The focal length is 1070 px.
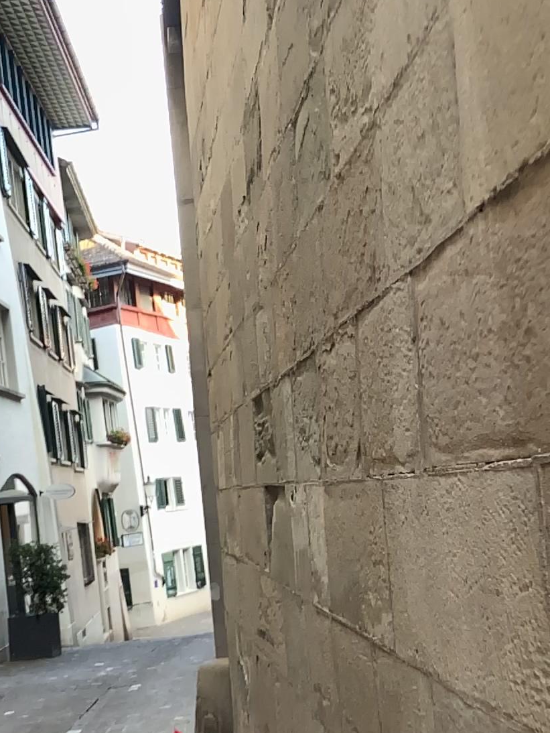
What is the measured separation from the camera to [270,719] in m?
3.58

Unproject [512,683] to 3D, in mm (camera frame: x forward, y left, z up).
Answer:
(1218, -273, -365)

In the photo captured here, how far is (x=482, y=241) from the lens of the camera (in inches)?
50.0

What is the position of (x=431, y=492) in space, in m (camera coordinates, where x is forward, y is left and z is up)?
(1.51, -0.22, -0.18)

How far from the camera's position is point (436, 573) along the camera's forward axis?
150 cm

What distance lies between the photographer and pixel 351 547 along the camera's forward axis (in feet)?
6.85

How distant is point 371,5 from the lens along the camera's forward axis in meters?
1.72

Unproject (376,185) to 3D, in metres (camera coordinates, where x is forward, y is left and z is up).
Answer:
(1.77, -0.16, 0.29)

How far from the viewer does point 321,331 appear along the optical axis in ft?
7.57

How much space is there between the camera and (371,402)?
1854mm

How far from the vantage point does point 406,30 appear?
1.53m

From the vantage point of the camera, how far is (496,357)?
1.24m
